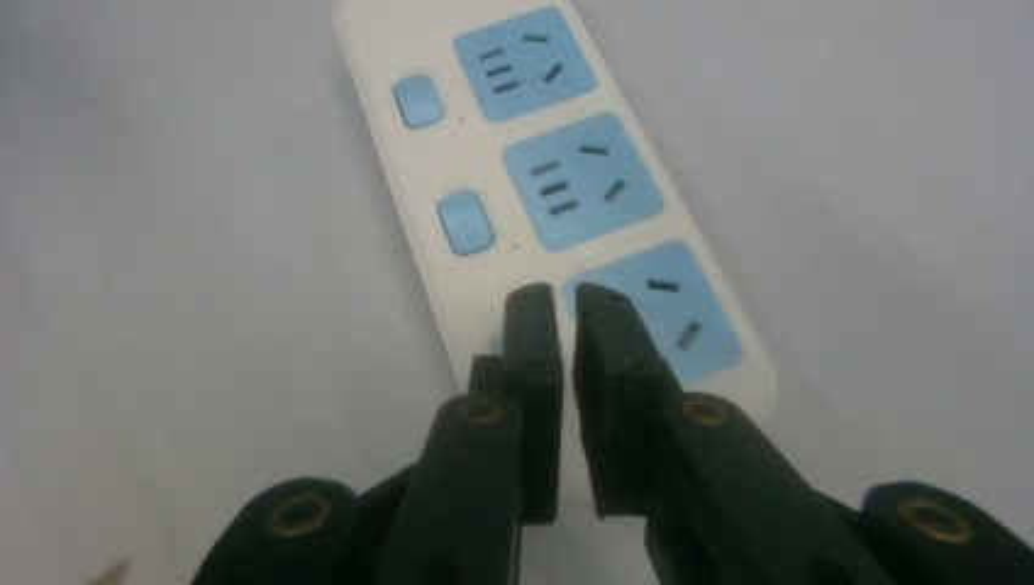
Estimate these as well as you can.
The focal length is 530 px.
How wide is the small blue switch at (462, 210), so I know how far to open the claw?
11 millimetres
